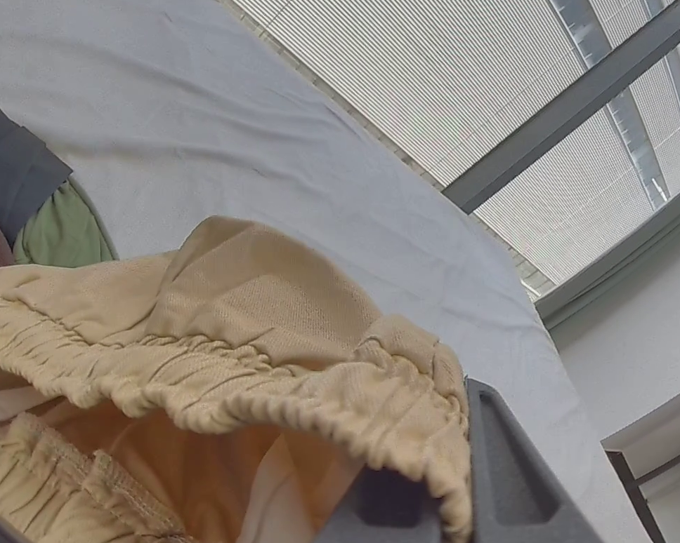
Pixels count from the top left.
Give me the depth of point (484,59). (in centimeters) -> 111.7
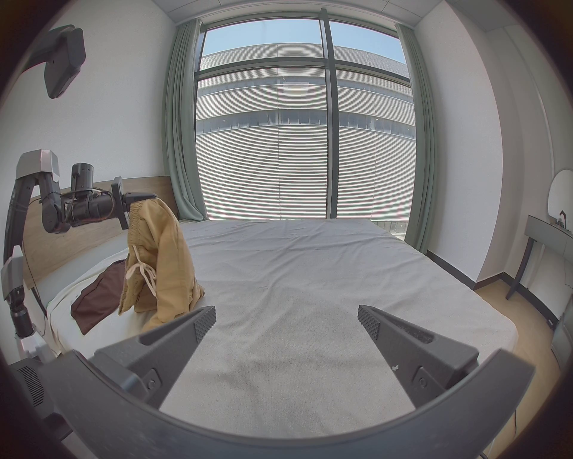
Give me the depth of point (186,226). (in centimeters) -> 123.4
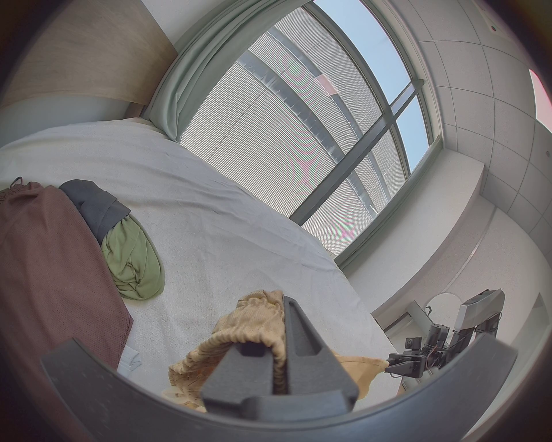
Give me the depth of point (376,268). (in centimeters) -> 170.3
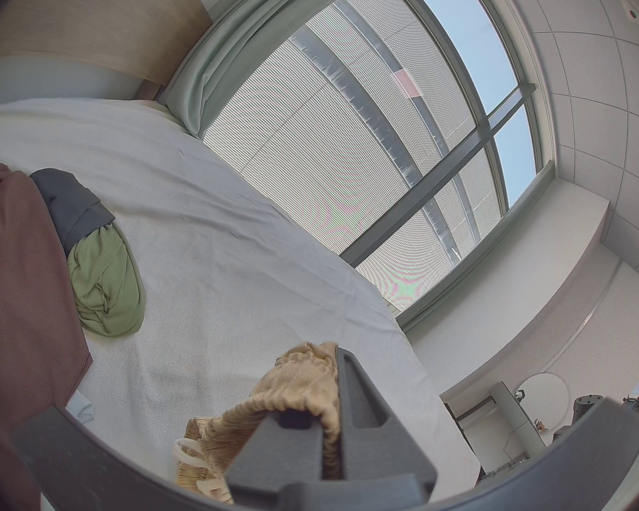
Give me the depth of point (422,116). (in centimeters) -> 112.5
